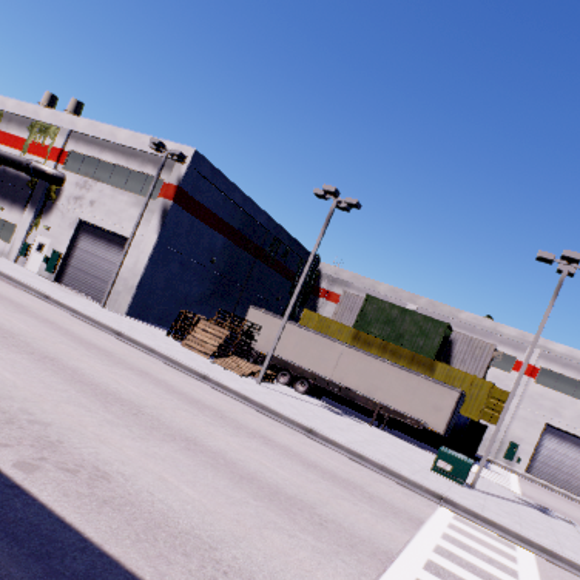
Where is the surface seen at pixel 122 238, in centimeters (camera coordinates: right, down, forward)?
(-1065, -306, 3275)

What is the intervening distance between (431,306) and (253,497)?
126 ft

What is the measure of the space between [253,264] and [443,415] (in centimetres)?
1975

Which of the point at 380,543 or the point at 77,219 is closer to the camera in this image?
the point at 380,543

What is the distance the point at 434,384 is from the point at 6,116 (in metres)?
36.9

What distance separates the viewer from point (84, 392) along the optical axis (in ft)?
37.1

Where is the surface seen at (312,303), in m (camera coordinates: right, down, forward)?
(2.38, 1.63, 49.97)

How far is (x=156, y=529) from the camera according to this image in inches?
247

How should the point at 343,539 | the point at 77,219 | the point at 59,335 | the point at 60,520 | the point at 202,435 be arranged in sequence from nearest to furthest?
the point at 60,520 < the point at 343,539 < the point at 202,435 < the point at 59,335 < the point at 77,219

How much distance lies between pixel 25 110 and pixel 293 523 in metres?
39.8

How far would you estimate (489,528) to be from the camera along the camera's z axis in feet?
45.7

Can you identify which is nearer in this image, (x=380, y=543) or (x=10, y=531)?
(x=10, y=531)

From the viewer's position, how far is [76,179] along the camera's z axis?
3518 cm

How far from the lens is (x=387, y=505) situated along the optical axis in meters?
12.2

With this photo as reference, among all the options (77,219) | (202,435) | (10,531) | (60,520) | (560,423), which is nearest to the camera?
(10,531)

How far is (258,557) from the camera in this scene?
259 inches

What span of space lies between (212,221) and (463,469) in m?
23.5

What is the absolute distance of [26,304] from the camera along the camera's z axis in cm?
2068

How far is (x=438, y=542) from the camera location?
10.7 meters

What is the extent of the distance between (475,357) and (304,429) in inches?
836

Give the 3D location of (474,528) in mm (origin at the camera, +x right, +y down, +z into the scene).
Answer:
(5398, 6982, 13454)

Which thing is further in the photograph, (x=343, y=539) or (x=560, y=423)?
(x=560, y=423)

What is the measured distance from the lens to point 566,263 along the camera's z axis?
1957 cm
